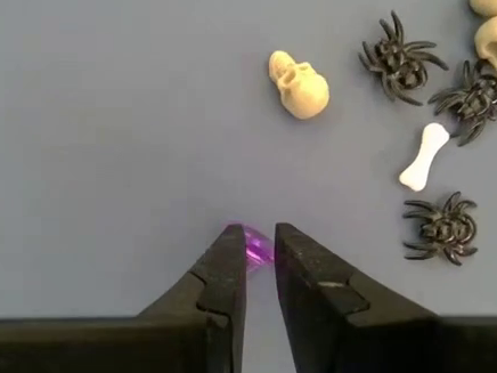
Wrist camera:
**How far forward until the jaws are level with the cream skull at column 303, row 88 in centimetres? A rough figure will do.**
The cream skull at column 303, row 88: 3 cm.

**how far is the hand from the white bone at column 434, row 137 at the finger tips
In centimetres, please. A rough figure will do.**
8 cm from the fingertips.

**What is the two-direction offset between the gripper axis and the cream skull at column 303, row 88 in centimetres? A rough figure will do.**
2 cm to the right and 4 cm up to line up with the cream skull at column 303, row 88.

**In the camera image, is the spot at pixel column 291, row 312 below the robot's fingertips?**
Yes.

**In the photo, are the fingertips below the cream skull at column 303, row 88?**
Yes.

